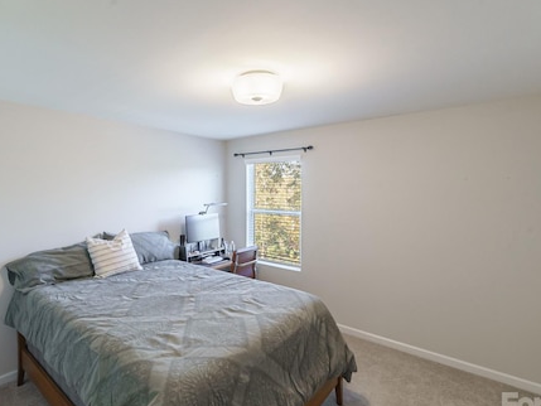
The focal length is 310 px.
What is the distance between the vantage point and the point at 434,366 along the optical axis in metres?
2.99

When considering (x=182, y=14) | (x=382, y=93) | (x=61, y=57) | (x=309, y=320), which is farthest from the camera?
(x=382, y=93)

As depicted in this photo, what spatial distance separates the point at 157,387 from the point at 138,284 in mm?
1353

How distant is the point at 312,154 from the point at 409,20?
2.29m

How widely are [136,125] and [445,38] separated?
2.90 metres

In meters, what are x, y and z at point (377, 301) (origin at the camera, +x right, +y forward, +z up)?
(1.06, 3.37, -1.01)

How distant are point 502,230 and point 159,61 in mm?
2955

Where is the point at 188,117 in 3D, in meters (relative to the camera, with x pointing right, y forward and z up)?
(-0.87, 3.02, 0.88)

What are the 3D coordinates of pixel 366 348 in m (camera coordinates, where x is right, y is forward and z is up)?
(0.91, 3.24, -1.44)

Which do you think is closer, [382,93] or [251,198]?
[382,93]

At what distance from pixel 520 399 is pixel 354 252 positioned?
5.24 ft

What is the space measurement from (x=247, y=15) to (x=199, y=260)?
287cm

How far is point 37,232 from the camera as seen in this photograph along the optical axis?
8.04 feet

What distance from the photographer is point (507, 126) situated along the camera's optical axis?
2.77 meters

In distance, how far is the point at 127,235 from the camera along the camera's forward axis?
9.78 feet

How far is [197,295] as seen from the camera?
7.46ft

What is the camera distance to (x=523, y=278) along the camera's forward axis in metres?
2.76

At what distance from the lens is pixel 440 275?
120 inches

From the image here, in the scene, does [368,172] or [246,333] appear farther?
[368,172]

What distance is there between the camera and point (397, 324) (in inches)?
128

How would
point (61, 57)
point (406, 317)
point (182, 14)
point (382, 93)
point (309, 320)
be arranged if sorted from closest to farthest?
point (182, 14), point (61, 57), point (309, 320), point (382, 93), point (406, 317)

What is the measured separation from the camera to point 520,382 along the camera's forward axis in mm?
2760

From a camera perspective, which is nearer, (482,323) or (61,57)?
(61,57)
